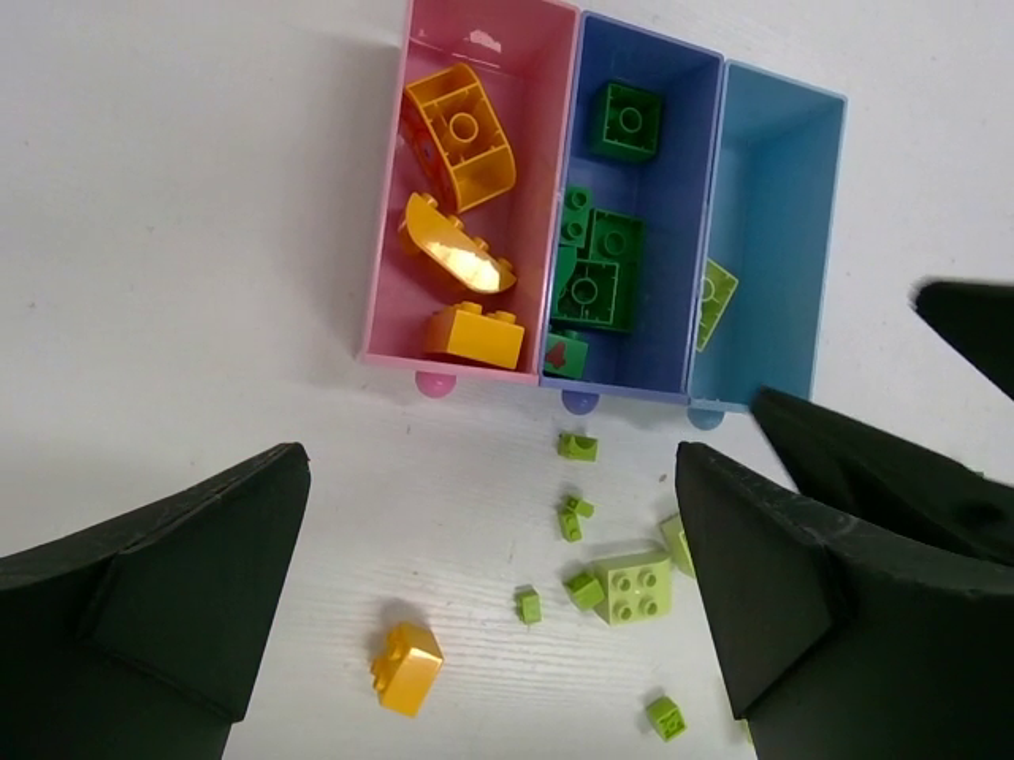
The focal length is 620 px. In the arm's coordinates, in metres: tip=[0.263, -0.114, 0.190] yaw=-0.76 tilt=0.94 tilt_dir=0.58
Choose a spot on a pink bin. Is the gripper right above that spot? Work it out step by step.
Pink bin: pixel (518, 43)
Spot straight below the gripper: (394, 425)
Offset right in the picture ≈ 0.053 m
Offset up in the picture ≈ 0.185 m
Picture right, in the arm's axes = (cos(yaw), sin(yaw)) = (cos(-0.76), sin(-0.76)) = (0.725, -0.689)
Picture up, in the arm's axes = (-sin(yaw), cos(yaw)) = (0.689, 0.725)
Move = offset right × picture right + offset up × picture up = 0.053 × (0.725, -0.689) + 0.185 × (0.689, 0.725) = (0.166, 0.098) m
Goal = tip + move = (0.263, -0.114) + (0.166, 0.098) = (0.429, -0.016) m
Length of the move = √(0.166² + 0.098²) = 0.193 m
Lined up (within 0.02 m)? 0.193 ≥ 0.02, so no
